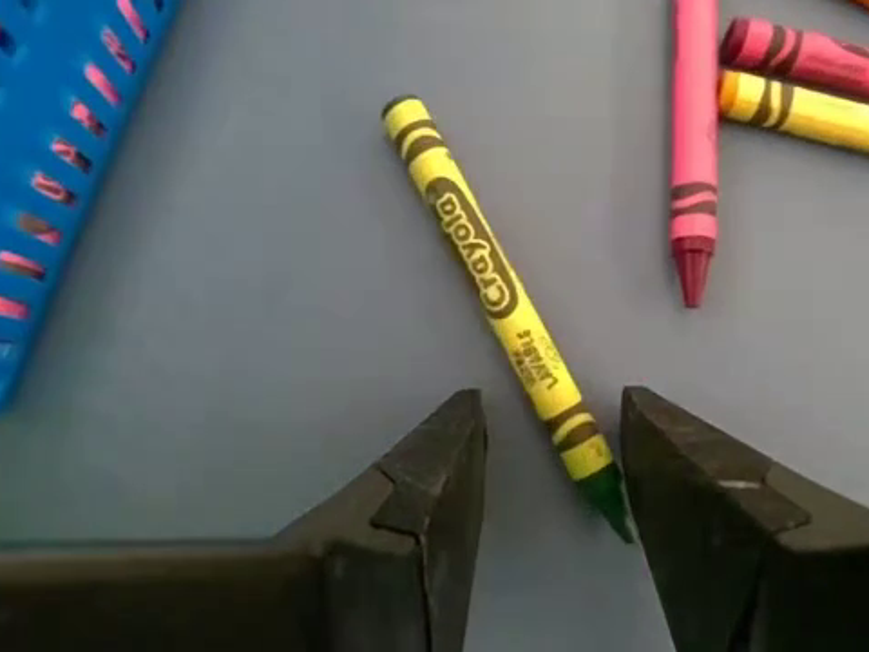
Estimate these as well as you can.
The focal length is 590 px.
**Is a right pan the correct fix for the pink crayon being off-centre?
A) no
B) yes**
B) yes

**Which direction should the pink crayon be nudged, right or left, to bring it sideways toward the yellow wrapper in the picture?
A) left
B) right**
A) left

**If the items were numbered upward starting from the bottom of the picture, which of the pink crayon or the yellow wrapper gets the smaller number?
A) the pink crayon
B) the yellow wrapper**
B) the yellow wrapper

